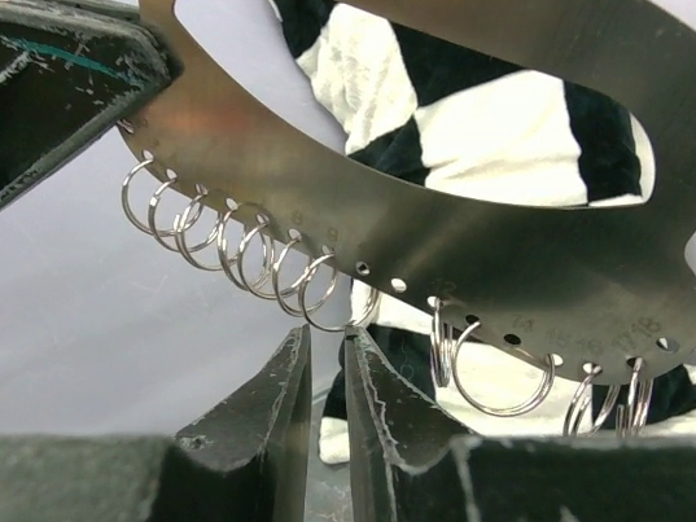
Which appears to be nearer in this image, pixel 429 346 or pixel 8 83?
pixel 8 83

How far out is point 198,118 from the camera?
143 millimetres

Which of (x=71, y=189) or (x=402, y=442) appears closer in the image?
(x=402, y=442)

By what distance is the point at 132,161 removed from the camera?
609 mm

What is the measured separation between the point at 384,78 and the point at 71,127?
487 millimetres

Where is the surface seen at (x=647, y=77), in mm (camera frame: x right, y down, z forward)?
(50, -31, 96)

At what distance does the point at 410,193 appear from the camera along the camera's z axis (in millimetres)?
129

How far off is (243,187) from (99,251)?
536mm

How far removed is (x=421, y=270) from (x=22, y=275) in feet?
1.905

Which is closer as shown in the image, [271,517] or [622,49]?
[271,517]

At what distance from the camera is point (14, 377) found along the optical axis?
61.9cm

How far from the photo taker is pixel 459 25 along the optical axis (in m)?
0.104

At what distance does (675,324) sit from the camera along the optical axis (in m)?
0.123

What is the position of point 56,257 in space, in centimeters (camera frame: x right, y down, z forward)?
(-31.9, -0.4, 60.2)

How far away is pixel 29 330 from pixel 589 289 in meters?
0.640

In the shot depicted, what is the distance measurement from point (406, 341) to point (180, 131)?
20.09 inches

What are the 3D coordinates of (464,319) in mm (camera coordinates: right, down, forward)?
(30, 15, 145)

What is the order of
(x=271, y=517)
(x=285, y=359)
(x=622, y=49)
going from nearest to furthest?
(x=271, y=517) < (x=622, y=49) < (x=285, y=359)

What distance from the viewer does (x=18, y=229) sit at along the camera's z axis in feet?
1.883

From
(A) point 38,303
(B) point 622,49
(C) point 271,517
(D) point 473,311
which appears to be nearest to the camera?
(C) point 271,517

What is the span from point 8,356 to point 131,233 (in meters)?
0.192

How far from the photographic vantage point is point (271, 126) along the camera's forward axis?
13.5cm

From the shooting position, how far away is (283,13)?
24.55 inches
